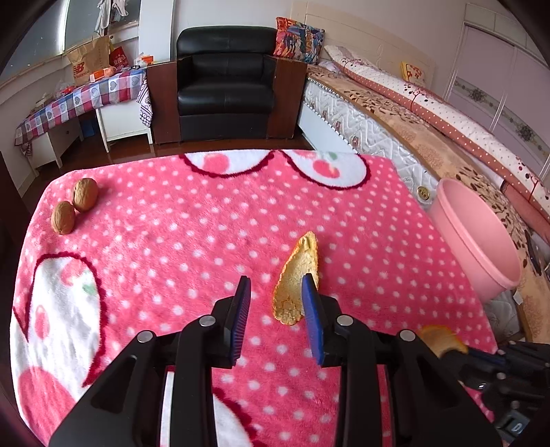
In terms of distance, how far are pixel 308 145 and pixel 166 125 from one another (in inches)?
35.60

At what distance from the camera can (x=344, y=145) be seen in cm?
84.4

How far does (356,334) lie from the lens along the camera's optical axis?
0.069 m

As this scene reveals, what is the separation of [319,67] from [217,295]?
65.77 inches

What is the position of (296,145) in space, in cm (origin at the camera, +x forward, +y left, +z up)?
(127.9, -13.3, 51.5)

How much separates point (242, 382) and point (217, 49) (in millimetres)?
1763

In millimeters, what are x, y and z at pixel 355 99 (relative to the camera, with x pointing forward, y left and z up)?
(696, -318, 510)

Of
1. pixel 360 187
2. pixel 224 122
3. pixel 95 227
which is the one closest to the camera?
pixel 95 227

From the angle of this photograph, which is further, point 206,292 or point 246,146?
point 246,146

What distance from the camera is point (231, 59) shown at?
1.143 metres

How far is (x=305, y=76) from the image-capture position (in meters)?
1.003

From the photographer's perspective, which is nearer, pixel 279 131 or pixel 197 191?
pixel 197 191

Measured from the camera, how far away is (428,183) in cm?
46.2

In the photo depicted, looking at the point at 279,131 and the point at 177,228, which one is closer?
the point at 177,228

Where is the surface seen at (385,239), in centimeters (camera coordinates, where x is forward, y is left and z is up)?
(20.0, -11.4, -1.4)

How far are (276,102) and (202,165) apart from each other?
1.113 meters

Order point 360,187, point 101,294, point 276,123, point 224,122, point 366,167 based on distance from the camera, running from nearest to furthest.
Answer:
point 101,294
point 360,187
point 366,167
point 224,122
point 276,123

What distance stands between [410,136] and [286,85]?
835mm

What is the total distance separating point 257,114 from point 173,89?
525 mm

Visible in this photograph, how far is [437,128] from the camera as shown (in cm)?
57.9

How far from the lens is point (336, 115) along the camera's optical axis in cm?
85.1

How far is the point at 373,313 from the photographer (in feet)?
0.484

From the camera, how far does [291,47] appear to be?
112.5 cm
